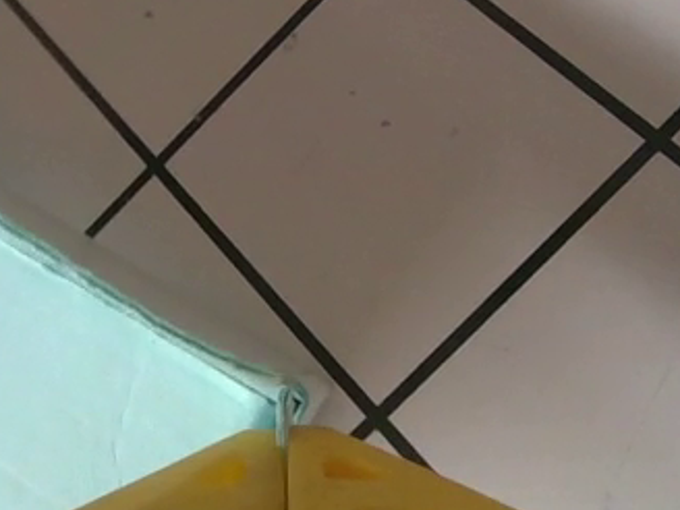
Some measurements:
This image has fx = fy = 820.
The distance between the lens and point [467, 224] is 22.0 centimeters.
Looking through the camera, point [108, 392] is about 11.9 centimeters away.
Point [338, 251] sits 22.8 centimeters from the camera.
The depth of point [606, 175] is 21.3 centimeters.
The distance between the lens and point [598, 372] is 20.7 centimeters.
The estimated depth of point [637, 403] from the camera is 20.3 centimeters.
